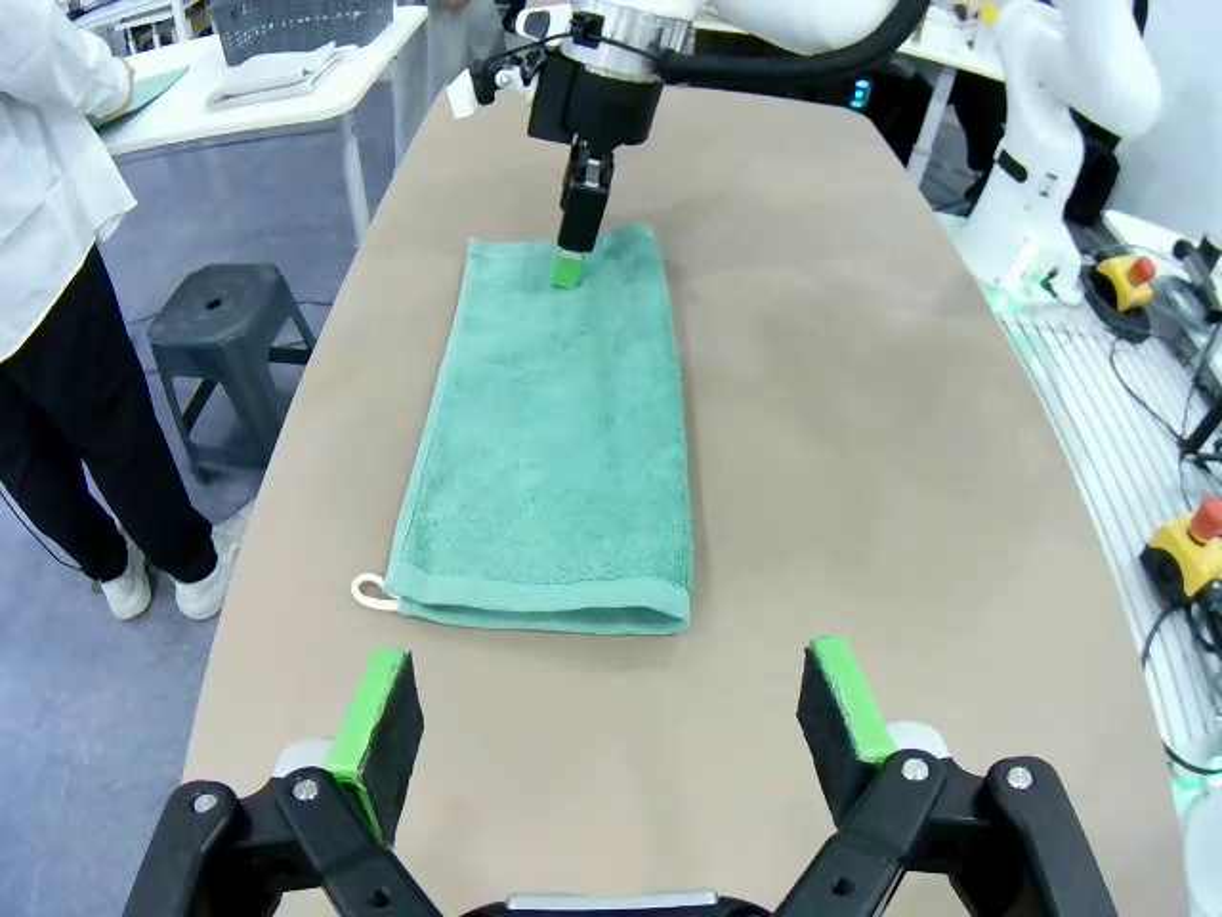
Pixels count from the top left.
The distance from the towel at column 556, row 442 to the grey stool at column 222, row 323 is 42.7 inches.
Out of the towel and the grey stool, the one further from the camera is the grey stool.
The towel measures 6.7 inches across.
